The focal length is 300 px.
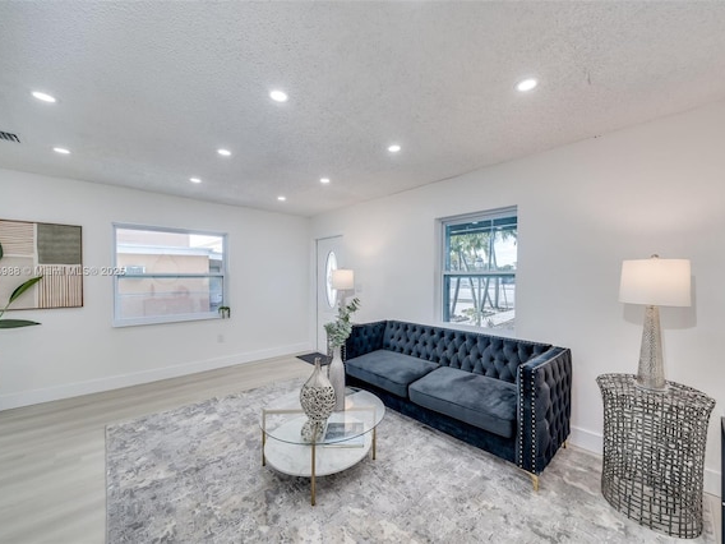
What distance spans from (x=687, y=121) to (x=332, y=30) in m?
2.50

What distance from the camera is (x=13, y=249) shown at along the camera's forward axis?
11.3 feet

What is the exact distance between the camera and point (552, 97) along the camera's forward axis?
6.35 ft

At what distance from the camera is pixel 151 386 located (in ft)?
13.3

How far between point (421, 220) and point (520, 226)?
1.24 m

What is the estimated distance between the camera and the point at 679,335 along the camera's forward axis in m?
2.10

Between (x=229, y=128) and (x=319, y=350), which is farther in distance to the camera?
(x=319, y=350)

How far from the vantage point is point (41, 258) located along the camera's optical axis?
3601 mm

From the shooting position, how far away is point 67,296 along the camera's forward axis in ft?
12.3

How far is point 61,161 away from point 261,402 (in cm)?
327

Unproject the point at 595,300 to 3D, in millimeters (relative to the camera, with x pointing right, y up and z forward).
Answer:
(1941, -237, 2469)

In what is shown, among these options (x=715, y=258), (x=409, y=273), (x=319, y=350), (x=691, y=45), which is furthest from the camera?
(x=319, y=350)

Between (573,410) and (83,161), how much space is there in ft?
17.3

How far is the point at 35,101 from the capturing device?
2105 mm

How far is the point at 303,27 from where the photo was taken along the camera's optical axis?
143 centimetres

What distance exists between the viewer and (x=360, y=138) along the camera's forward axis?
258 cm

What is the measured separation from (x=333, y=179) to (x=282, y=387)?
2678 mm

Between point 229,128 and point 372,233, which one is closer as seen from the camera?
point 229,128

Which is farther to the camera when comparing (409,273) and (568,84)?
(409,273)

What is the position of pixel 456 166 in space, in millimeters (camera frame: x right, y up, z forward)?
(1001, 1118, 3188)

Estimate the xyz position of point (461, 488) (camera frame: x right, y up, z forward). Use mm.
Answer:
(676, -1468, 2044)

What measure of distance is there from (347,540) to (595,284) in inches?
101

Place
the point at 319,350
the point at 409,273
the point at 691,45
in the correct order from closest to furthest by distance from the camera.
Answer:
the point at 691,45 → the point at 409,273 → the point at 319,350
